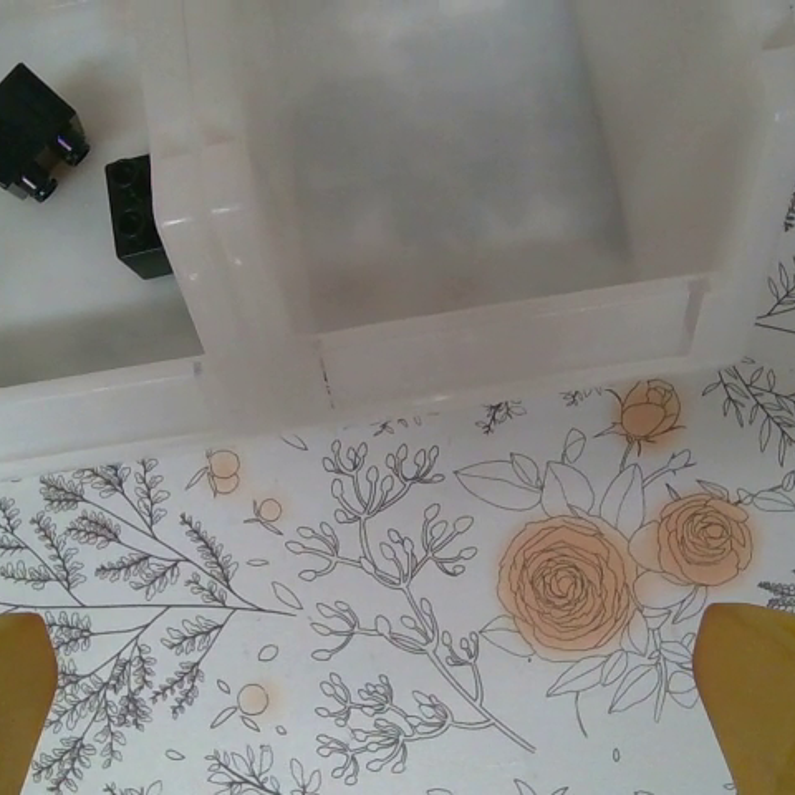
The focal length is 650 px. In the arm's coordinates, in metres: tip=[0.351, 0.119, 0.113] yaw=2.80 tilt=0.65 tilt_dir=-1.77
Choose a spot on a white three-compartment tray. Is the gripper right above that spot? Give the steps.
White three-compartment tray: pixel (462, 332)
Where the gripper would land: (409, 587)
Offset right in the image ≈ 0.017 m
Offset up in the image ≈ 0.062 m
Image right, in the arm's axes = (cos(yaw), sin(yaw)) = (cos(2.80), sin(2.80)) = (-0.942, 0.335)
Image up, in the arm's axes = (-sin(yaw), cos(yaw)) = (-0.335, -0.942)
Move = offset right * image right + offset up * image up = 0.017 * (-0.942, 0.335) + 0.062 * (-0.335, -0.942) = (-0.037, -0.053) m
New position = tip + move = (0.351, 0.119) + (-0.037, -0.053) = (0.314, 0.066) m
Length of the move = sqrt((-0.037)^2 + (-0.053)^2) = 0.065 m
Lined up (within 0.02 m)? 0.065 >= 0.02, so no
